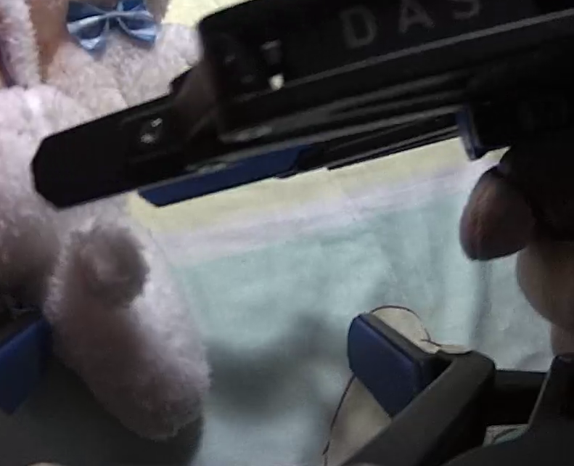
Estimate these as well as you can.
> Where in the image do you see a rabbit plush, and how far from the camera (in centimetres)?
(3, 199), 12.9 centimetres
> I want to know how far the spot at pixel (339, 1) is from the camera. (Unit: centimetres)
6.6 centimetres.
